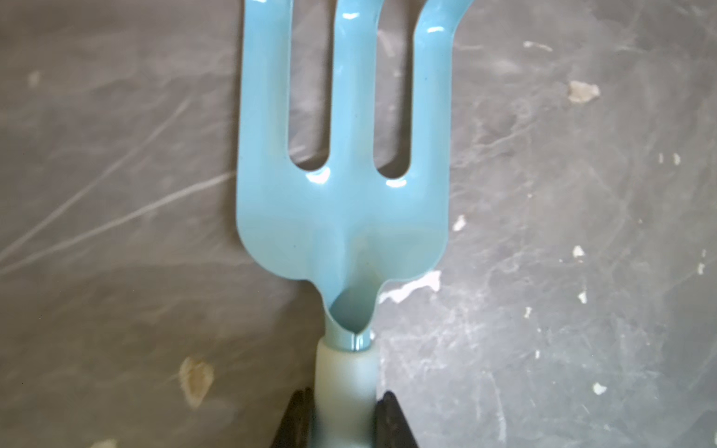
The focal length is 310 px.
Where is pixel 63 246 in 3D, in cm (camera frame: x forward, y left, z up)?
(7.6, 7.7, -0.5)

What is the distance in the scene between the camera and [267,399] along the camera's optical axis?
0.093 metres

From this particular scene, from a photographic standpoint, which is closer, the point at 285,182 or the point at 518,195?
the point at 285,182

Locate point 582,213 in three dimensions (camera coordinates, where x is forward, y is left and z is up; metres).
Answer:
(0.130, -0.088, 0.004)

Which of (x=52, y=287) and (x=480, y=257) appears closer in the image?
(x=52, y=287)

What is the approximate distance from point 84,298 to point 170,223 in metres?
0.028

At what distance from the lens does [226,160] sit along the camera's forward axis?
0.088 metres

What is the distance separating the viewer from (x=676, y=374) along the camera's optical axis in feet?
0.493

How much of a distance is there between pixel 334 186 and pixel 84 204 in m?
0.068

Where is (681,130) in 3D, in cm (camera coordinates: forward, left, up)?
(14.7, -14.0, 3.8)

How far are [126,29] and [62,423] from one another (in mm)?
100

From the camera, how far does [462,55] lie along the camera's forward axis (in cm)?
11.2

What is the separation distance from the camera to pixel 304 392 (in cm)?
8.9

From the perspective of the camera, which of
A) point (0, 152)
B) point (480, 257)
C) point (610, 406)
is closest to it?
point (0, 152)

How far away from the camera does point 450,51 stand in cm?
11.0

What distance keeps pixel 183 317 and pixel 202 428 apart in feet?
0.104

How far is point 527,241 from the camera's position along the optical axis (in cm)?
12.2

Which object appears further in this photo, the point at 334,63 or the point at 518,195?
the point at 518,195

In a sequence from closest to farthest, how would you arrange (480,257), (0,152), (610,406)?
(0,152) < (480,257) < (610,406)

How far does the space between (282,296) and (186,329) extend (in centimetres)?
2.8

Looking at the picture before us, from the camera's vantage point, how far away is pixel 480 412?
0.387ft

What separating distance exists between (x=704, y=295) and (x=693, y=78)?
0.092 meters

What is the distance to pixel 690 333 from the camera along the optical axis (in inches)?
6.00
